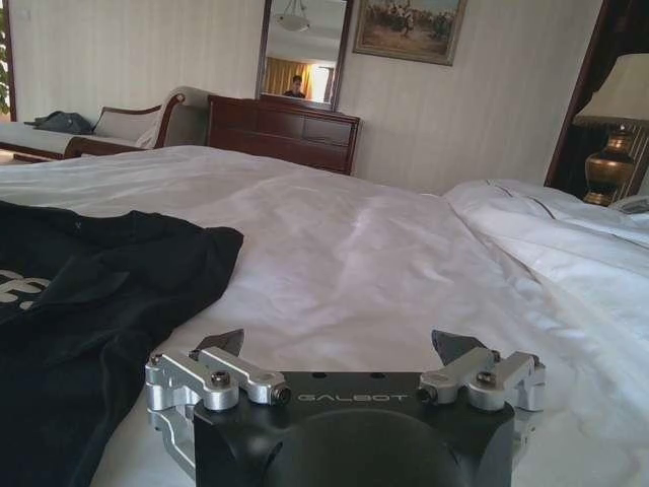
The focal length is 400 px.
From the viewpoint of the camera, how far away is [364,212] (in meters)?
0.83

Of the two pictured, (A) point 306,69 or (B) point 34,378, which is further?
(A) point 306,69

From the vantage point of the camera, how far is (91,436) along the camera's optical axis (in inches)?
8.55

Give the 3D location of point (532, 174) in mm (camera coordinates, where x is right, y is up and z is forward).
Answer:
(1743, 596, 3223)

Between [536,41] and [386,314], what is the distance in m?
3.41

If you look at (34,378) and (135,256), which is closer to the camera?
(34,378)

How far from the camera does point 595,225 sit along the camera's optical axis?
667mm

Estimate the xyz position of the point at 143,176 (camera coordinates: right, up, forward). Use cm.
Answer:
(-37.3, 15.0, 83.6)

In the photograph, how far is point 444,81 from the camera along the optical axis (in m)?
3.15

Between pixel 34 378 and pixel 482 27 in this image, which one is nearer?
pixel 34 378

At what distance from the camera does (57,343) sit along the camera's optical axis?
0.26m

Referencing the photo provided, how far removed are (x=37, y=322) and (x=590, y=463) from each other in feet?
1.31

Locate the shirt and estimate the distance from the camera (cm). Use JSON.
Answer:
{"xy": [90, 274], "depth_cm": 36.0}

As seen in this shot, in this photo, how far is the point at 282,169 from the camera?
1.25m

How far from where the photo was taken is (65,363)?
0.819 feet

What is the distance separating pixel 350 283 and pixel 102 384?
29.5 cm

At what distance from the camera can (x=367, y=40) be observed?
3150mm

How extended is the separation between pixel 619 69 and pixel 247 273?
7.248 ft
